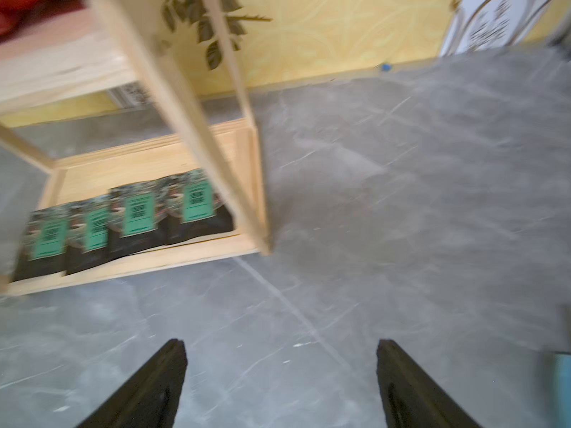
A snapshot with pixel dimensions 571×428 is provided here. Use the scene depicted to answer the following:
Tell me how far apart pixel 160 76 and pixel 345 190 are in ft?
0.790

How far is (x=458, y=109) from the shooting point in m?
0.330

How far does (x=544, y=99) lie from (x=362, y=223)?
0.945 feet

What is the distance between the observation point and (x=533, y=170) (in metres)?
0.281

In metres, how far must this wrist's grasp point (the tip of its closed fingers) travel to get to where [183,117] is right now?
0.099

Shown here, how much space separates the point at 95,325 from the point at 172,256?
0.115 meters

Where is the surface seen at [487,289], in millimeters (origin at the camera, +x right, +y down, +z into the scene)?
(192, 67, 236)

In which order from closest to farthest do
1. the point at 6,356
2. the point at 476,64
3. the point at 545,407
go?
the point at 545,407, the point at 6,356, the point at 476,64

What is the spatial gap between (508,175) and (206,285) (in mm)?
360

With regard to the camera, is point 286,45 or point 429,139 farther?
point 286,45

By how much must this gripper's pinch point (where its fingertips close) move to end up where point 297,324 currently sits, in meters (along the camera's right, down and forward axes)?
(0.014, 0.052, 0.146)

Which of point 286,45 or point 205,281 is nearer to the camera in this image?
point 205,281

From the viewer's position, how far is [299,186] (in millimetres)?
305

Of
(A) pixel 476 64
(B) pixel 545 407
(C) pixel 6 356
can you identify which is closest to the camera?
(B) pixel 545 407

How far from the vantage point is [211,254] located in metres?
0.256

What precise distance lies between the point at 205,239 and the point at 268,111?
21.1 cm

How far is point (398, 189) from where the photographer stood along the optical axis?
0.947ft

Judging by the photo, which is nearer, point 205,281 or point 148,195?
point 205,281

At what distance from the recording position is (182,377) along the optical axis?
94 millimetres

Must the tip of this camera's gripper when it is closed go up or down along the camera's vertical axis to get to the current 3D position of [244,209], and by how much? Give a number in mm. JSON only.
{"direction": "up", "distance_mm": 54}

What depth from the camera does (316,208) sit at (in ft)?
0.953

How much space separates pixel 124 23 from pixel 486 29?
1.614ft

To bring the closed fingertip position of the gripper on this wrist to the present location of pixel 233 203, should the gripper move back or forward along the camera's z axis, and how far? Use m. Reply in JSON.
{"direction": "forward", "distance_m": 0.071}

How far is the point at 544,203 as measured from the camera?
264mm

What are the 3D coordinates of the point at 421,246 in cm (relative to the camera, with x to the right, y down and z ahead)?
(14.3, 3.3, 25.9)

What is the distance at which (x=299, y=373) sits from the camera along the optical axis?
223 millimetres

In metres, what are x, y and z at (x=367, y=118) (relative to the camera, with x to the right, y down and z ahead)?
(0.113, -0.124, 0.340)
